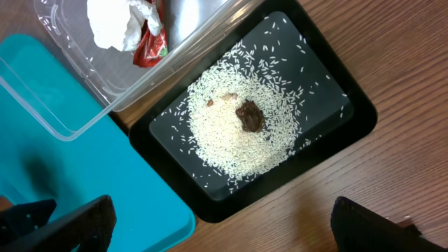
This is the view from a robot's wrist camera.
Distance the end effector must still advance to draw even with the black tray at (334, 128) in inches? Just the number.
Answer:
7.9
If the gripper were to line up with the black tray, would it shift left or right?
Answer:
right
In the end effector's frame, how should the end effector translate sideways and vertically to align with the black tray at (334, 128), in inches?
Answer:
right: 5.8 / down: 2.2
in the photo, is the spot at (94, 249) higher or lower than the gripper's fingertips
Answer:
lower
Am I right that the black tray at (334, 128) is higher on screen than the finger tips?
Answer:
yes
